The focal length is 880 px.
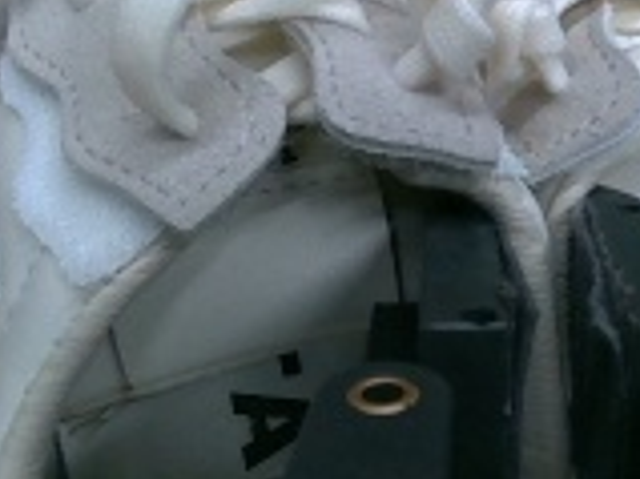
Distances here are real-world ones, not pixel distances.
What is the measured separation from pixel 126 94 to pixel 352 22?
0.93 inches

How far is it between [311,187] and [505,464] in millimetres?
33

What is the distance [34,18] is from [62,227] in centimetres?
2.7

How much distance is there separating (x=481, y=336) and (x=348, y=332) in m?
0.024

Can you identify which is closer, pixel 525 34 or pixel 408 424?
pixel 408 424

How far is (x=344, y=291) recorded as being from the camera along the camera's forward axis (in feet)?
0.301

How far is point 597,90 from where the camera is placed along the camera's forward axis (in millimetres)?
87

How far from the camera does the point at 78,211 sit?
0.273ft

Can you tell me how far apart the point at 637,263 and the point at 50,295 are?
5.4 cm

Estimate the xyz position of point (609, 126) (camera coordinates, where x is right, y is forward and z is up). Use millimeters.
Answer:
(29, 84, 11)

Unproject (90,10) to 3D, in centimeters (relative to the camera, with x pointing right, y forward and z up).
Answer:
(-2.4, 9.6, 2.4)

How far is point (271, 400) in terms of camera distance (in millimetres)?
95

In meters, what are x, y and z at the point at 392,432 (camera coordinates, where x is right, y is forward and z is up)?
(0.006, 0.065, -0.014)

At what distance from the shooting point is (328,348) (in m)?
0.094

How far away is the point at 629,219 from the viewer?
84mm

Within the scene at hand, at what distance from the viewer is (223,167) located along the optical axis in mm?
78

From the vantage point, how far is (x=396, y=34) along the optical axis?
9.1 centimetres

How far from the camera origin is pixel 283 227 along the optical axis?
8.9 cm

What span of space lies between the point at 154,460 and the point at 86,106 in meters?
0.037

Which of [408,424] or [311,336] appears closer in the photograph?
[408,424]
